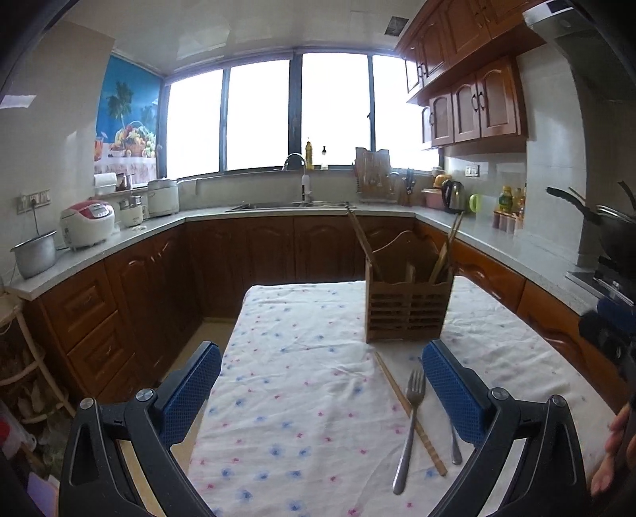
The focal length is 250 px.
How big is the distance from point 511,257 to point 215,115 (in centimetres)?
236.6

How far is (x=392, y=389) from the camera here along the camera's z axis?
0.31 metres

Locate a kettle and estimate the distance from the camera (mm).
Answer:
[453, 195], 1394 mm

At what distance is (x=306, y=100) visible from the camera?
5.650 ft

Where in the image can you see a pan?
(612, 227)

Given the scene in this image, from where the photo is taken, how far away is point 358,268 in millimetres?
1478

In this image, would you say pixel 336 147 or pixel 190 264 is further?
pixel 336 147

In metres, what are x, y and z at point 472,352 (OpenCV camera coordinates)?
(0.268, 0.144, 0.360)

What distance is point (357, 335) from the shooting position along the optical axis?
17.19 inches

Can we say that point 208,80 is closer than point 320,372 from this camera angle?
No

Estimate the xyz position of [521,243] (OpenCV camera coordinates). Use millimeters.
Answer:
(778, -112, 718)

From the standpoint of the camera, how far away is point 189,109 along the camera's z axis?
66.35 inches

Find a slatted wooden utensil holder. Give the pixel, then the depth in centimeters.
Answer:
(410, 306), 38.7 centimeters

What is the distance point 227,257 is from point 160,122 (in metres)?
1.68

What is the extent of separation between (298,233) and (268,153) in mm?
995

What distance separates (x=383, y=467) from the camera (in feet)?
0.64

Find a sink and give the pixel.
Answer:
(290,205)

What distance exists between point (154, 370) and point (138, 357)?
160 millimetres

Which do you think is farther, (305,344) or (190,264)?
(190,264)

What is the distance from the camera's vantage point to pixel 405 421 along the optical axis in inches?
10.01

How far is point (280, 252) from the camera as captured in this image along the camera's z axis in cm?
143.8

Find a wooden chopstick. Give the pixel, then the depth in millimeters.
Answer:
(427,446), 212 millimeters
